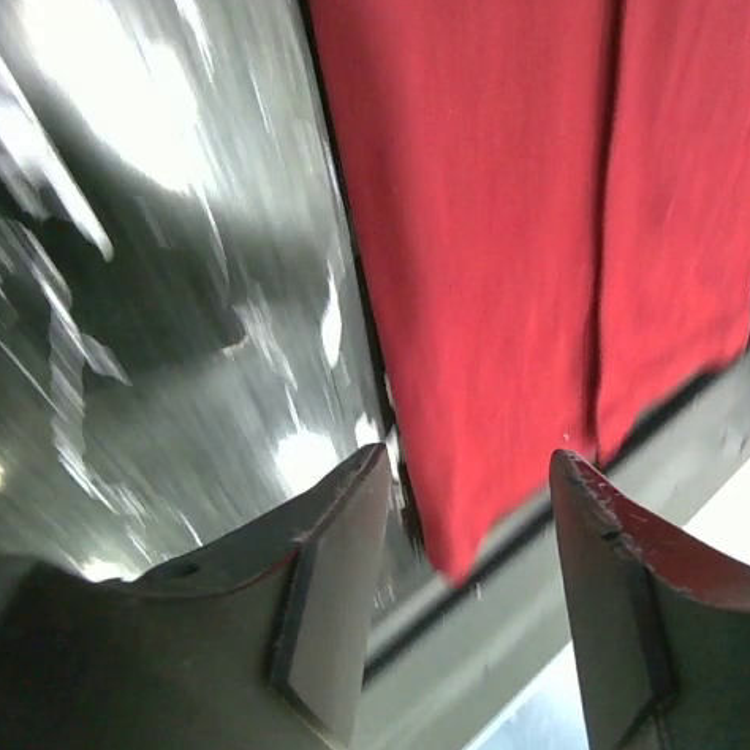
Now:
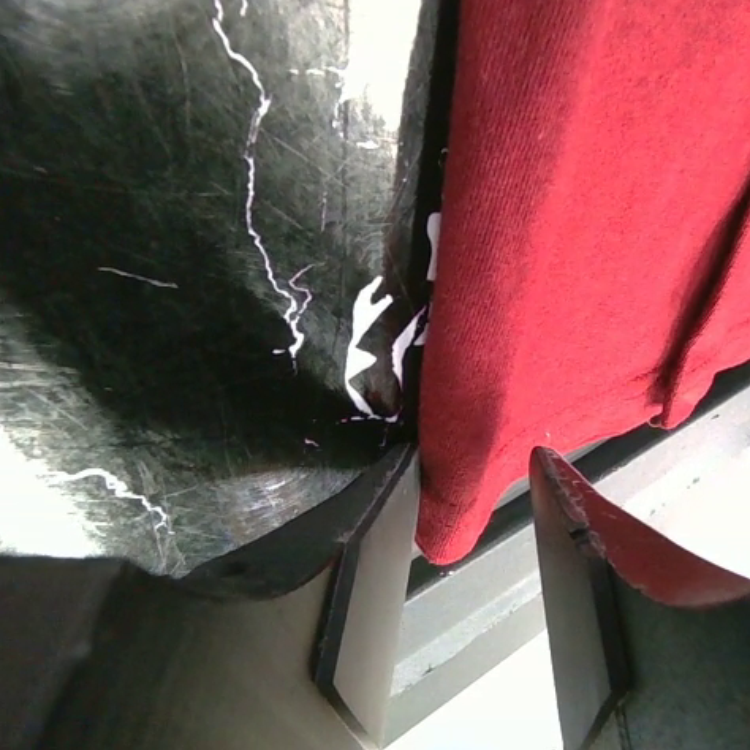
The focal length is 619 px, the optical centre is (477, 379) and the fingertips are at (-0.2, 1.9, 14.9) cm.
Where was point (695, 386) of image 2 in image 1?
[615, 430]
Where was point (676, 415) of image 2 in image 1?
[606, 455]
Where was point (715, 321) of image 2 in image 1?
[611, 375]
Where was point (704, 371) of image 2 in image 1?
[619, 416]
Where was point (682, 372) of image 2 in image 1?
[598, 422]
